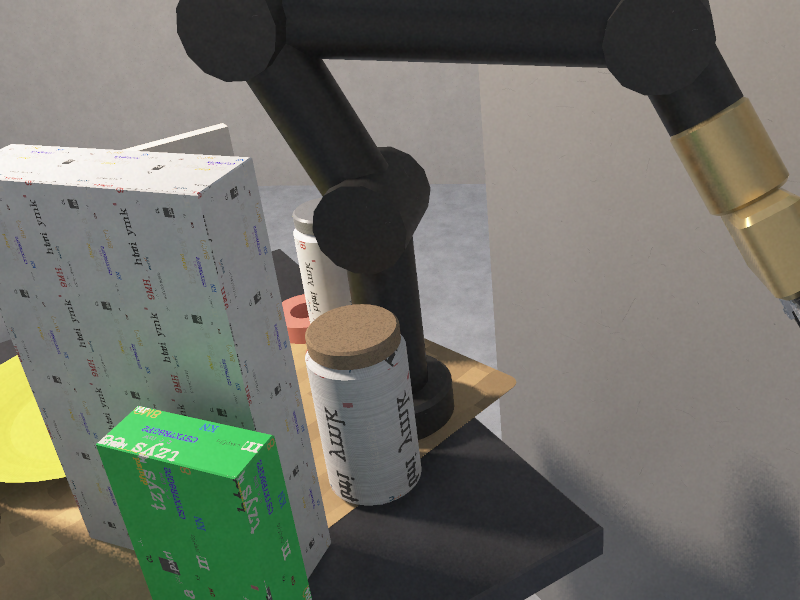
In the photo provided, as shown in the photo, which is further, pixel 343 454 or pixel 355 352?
pixel 343 454

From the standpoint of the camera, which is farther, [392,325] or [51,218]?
[392,325]

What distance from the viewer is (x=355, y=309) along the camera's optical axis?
2.061ft

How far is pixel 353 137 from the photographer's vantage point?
0.612m

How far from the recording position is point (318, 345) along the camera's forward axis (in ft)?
1.938

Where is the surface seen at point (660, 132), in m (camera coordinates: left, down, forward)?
(-0.267, -0.172, 0.875)

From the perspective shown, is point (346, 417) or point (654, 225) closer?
point (346, 417)

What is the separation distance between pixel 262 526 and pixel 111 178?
20.8 cm

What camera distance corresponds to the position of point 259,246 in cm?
49.1

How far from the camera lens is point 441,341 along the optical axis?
2276mm

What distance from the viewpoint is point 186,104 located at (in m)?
3.298

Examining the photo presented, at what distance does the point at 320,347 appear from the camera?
588mm

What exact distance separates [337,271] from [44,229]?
1.030ft

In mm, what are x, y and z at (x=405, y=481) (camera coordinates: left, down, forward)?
(-4, 137, 644)

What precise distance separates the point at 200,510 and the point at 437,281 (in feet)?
6.945

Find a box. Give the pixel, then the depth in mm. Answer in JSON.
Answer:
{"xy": [148, 311], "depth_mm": 494}

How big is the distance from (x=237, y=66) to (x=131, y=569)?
14.45 inches

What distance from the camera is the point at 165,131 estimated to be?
3380mm
